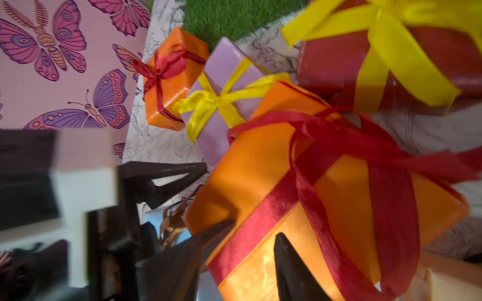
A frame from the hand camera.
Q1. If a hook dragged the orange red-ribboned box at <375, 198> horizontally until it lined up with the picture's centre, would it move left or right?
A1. left

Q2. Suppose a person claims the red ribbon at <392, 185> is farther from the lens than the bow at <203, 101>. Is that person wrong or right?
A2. wrong

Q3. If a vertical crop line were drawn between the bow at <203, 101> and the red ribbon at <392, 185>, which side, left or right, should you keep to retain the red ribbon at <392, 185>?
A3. right

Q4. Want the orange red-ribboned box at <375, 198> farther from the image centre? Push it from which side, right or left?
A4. left

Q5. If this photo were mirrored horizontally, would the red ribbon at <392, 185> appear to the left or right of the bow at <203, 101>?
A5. left

